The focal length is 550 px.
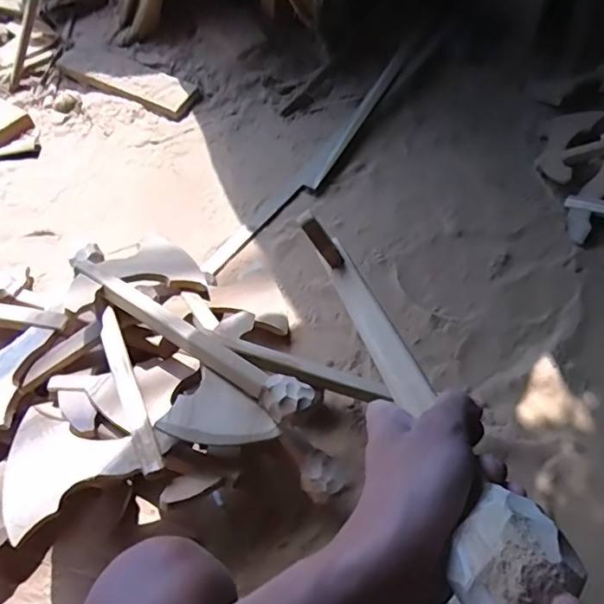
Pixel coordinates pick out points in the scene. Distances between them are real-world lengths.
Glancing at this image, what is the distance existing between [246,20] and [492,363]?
0.947 metres

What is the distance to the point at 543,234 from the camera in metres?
1.019

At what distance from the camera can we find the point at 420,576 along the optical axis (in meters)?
0.267

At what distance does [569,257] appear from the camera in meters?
1.003

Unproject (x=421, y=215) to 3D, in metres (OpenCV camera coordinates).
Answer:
(0.224, -0.163, 1.027)

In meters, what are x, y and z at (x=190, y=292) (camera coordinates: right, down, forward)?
(-0.169, -0.014, 0.825)

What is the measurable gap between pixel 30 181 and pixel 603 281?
107.0cm

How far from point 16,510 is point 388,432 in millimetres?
476

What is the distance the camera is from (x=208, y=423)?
0.662 m

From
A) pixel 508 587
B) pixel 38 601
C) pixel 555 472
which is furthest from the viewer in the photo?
pixel 555 472

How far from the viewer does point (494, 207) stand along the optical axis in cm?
104.1

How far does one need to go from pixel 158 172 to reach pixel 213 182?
0.108m

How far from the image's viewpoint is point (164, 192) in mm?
1016

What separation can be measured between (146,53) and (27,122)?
298mm

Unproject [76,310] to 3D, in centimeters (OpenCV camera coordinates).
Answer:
(-29.0, 1.1, 69.3)

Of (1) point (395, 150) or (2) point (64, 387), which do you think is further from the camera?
(1) point (395, 150)

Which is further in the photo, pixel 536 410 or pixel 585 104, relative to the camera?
pixel 585 104

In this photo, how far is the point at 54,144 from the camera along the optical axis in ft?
3.537

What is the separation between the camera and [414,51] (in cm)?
121.8

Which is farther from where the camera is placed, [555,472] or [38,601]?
[555,472]

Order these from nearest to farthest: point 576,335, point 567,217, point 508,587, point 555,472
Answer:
point 508,587 → point 555,472 → point 576,335 → point 567,217

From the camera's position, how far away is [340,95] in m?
1.177

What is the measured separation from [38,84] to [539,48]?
110.1 centimetres
